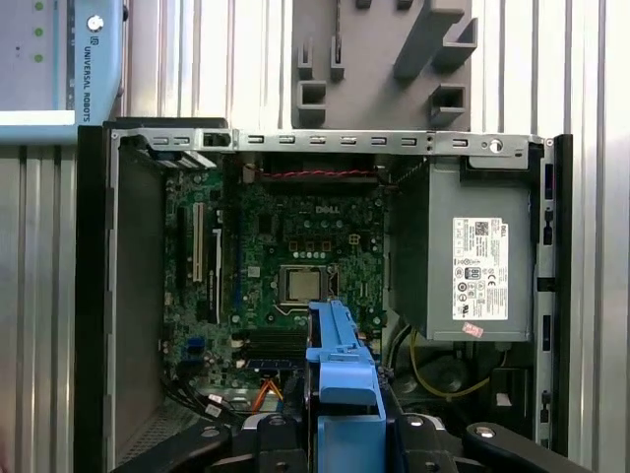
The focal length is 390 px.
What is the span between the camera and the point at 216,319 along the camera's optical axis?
366 millimetres

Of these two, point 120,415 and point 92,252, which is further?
point 120,415

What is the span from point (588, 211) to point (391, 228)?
23.7cm

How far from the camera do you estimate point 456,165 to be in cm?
29.3

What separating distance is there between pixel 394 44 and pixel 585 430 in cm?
50.1

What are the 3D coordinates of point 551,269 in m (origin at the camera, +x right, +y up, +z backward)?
(0.176, -0.020, -0.285)

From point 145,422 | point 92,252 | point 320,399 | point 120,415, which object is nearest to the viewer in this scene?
point 320,399

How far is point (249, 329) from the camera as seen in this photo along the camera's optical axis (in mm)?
433

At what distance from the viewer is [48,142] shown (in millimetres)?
414

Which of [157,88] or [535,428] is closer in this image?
[535,428]

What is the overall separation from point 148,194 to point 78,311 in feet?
0.448

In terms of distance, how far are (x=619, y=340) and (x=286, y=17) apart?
543mm

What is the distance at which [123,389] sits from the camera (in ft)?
1.009

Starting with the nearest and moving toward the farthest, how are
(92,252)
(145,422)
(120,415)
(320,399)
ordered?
1. (320,399)
2. (92,252)
3. (120,415)
4. (145,422)

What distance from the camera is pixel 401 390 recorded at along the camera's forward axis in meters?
0.444

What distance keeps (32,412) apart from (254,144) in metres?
0.430

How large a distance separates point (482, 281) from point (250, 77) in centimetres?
33.4

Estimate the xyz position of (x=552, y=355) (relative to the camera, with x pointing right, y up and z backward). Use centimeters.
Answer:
(17.7, -8.4, -28.5)

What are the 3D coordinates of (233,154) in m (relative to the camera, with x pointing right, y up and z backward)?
(-0.060, 0.066, -0.293)

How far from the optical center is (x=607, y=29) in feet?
1.492

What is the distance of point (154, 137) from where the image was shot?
27.7 centimetres

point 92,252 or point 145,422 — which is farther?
point 145,422

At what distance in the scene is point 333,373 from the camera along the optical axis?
0.424 feet
